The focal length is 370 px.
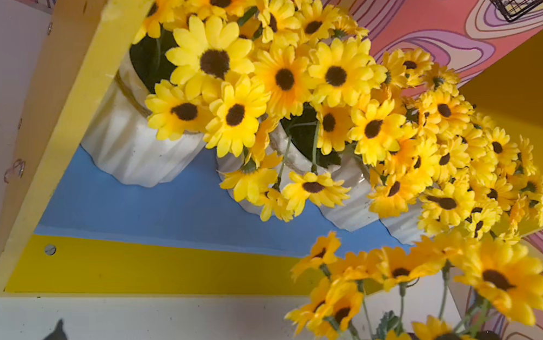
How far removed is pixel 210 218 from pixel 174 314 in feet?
0.505

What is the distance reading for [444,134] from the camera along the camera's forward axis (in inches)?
11.86

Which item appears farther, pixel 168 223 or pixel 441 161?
pixel 441 161

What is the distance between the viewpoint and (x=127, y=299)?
0.370m

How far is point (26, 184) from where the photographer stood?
0.191 m

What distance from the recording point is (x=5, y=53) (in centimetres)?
39.8

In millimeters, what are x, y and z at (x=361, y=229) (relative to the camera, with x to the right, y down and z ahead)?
(101, 62, 432)

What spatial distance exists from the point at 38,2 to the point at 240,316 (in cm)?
47.3

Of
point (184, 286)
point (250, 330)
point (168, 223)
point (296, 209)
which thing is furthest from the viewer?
point (250, 330)

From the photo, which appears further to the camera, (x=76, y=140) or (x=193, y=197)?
(x=193, y=197)

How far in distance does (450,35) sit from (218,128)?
0.724 metres

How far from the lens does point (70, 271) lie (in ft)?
1.103

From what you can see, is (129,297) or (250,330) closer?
(129,297)

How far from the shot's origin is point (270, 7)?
0.648 ft

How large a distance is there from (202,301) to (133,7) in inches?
14.49

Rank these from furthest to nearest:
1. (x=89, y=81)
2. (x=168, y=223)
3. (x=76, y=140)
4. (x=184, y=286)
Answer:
(x=184, y=286)
(x=168, y=223)
(x=76, y=140)
(x=89, y=81)

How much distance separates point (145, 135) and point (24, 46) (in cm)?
31.8

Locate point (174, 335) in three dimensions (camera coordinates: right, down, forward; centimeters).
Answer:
(-10.2, 16.0, 38.6)

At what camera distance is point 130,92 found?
0.216 metres

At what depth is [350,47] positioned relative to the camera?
8.33 inches

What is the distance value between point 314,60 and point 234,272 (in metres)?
0.317

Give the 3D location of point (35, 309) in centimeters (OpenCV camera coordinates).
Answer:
(-20.9, 11.4, 31.6)

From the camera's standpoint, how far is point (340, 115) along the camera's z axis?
0.244 metres
